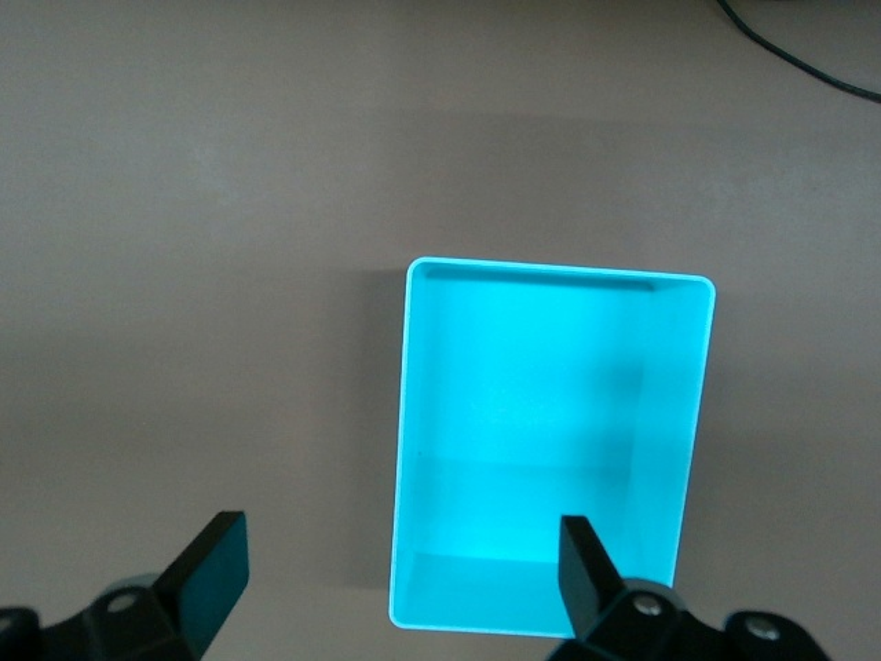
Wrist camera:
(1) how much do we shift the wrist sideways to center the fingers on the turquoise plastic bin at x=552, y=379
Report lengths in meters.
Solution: 0.121 meters right
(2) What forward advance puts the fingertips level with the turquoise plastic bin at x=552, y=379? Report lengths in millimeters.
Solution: 358 millimeters
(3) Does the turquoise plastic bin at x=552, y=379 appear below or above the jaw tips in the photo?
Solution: above
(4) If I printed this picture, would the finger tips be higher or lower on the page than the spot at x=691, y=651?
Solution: higher
